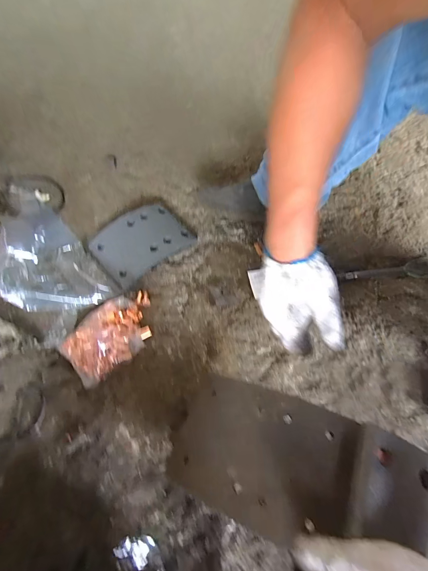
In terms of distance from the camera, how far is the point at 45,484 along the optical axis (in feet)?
1.263

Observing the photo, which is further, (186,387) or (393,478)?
(186,387)

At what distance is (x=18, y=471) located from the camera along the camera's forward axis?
1.283ft

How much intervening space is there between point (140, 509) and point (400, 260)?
64.4 cm

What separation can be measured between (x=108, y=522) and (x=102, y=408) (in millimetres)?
149

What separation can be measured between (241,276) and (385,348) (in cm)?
28.7

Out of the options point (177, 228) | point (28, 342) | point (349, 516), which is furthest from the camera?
point (177, 228)

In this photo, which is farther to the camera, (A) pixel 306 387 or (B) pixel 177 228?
(B) pixel 177 228

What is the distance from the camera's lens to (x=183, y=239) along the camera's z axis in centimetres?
58.3

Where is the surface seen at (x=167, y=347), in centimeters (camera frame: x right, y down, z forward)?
(-8.0, 10.8, 48.0)

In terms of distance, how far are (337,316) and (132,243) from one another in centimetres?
41.0

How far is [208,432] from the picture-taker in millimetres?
313

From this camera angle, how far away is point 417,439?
0.421 metres

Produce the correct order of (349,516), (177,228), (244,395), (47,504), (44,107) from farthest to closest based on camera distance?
(44,107), (177,228), (47,504), (244,395), (349,516)

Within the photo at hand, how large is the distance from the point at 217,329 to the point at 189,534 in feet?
0.965

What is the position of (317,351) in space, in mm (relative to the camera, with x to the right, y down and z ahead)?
(182, 117, 489)

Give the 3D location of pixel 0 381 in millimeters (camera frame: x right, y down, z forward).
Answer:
(-352, 159, 449)

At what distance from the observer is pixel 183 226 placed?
2.001 feet

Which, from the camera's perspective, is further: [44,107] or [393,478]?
[44,107]

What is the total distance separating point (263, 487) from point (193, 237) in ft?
1.502

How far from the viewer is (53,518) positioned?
36.6 cm

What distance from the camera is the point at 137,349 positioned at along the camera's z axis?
469mm

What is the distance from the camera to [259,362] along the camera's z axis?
1.530 feet
